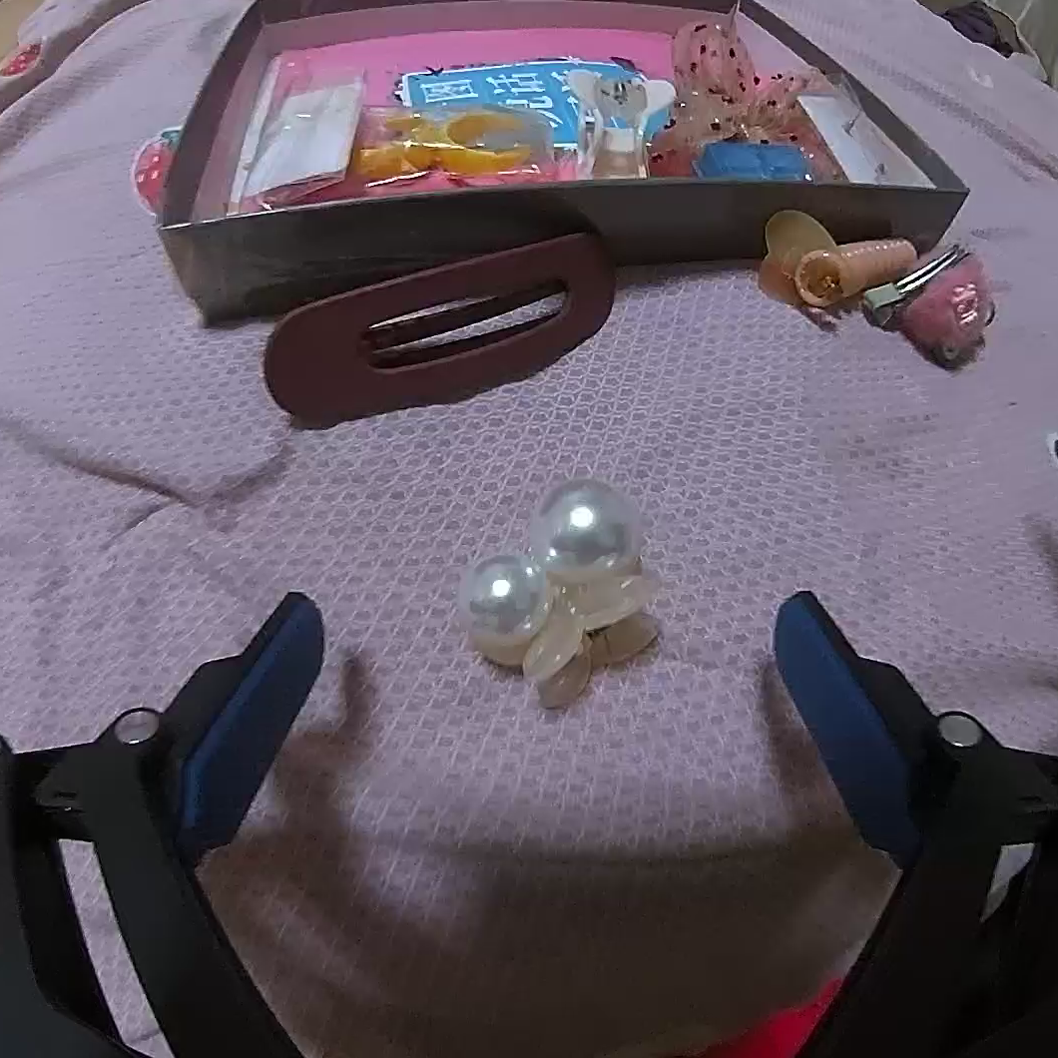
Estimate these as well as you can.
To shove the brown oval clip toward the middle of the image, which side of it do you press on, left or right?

left

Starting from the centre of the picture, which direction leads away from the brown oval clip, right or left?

right

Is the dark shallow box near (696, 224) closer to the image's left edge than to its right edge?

no

